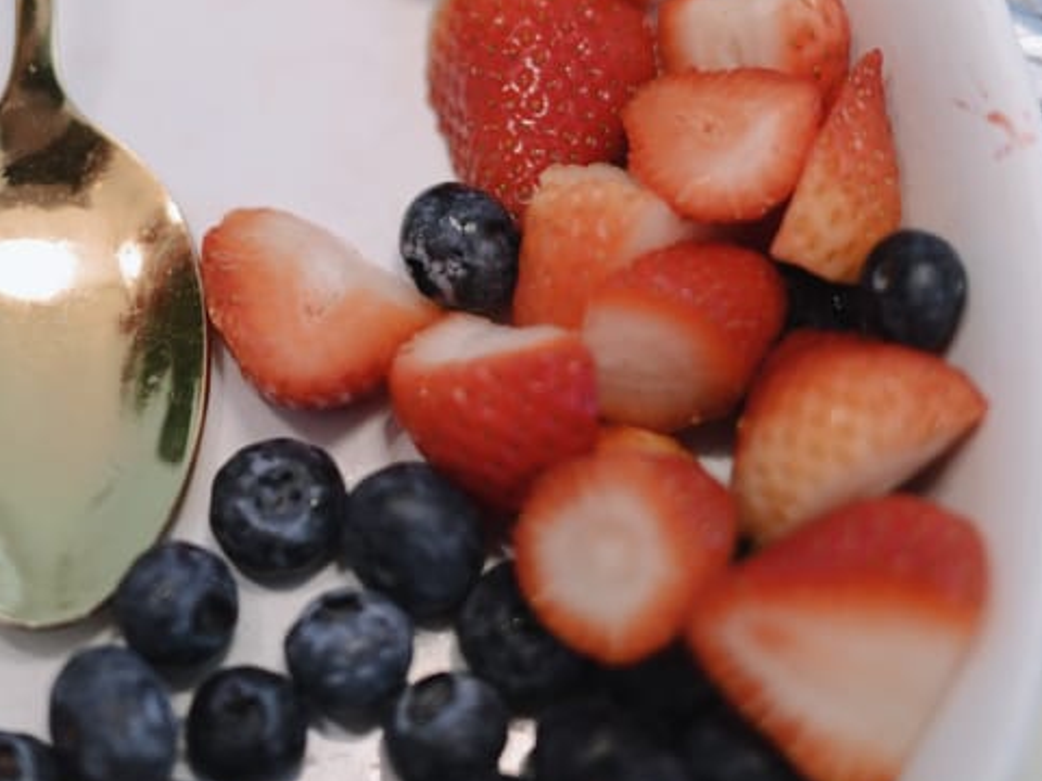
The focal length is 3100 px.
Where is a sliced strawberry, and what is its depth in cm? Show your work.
Pixel: (847, 636)
Edge pixels: (767, 736), (949, 510)
Apparent size = sqrt((949 - 767)**2 + (736 - 510)**2) = 290 px
Real size ~ 3.2 cm
Depth = focal length * real size / apparent size = 3100 * 3.2 / 290 = 34.2 cm
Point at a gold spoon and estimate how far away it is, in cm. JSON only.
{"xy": [33, 196], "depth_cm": 39.3}
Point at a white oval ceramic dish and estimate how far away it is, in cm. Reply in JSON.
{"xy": [226, 122], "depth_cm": 42.0}
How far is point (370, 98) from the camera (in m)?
0.424
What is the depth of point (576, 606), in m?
0.351
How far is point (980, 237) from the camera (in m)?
0.365
